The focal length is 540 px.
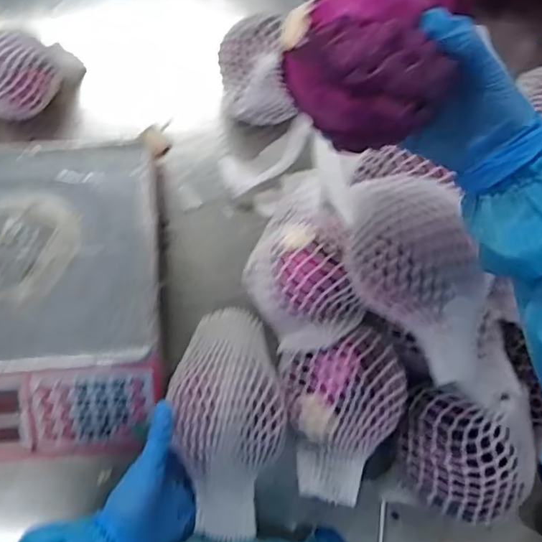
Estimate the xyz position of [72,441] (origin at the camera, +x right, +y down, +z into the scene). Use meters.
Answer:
(-0.202, 0.165, 0.551)

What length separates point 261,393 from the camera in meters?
0.52

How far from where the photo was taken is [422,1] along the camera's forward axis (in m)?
0.32

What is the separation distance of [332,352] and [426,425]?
0.11 m

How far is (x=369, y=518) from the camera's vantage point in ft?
2.04

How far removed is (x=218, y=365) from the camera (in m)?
0.52

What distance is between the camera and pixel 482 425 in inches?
20.71

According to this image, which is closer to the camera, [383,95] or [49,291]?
[383,95]

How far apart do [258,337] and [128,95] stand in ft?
1.19

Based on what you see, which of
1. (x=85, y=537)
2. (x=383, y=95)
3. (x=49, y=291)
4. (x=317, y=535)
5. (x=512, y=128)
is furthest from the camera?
(x=317, y=535)

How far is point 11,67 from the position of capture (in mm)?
551

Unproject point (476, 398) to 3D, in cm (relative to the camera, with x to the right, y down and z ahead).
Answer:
(18.1, 10.9, 53.3)

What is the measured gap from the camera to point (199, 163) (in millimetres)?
649

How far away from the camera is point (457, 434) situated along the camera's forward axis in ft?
1.74

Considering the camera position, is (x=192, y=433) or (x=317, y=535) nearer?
(x=192, y=433)

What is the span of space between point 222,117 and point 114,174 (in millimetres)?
197

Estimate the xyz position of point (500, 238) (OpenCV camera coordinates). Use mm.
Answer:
(146, -25, 367)

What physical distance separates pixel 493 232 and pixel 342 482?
281mm

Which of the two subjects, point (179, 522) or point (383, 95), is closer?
point (383, 95)

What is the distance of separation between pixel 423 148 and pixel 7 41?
1.526 feet

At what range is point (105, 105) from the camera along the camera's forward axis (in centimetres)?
67.1

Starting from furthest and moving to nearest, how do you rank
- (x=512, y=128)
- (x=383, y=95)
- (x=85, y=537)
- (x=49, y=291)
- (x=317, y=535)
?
1. (x=317, y=535)
2. (x=49, y=291)
3. (x=85, y=537)
4. (x=512, y=128)
5. (x=383, y=95)

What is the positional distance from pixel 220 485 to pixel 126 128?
42.8cm
